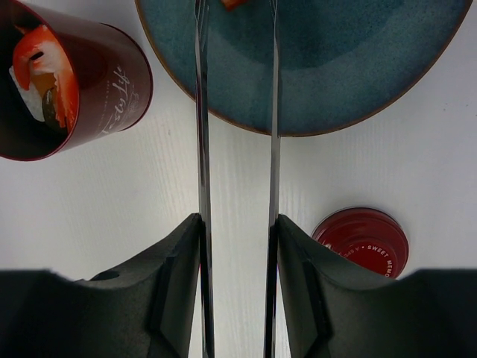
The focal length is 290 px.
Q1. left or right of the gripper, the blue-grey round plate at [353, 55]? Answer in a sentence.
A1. The lateral correction needed for the blue-grey round plate is to the right.

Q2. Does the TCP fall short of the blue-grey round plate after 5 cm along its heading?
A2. Yes.

